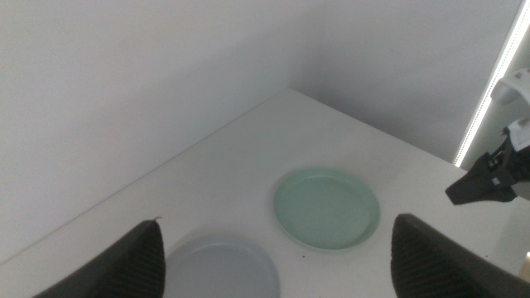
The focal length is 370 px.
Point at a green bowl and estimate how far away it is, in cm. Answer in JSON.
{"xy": [326, 205], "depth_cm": 67.4}
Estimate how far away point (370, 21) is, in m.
0.886
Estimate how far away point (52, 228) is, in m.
0.635
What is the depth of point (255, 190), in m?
0.707
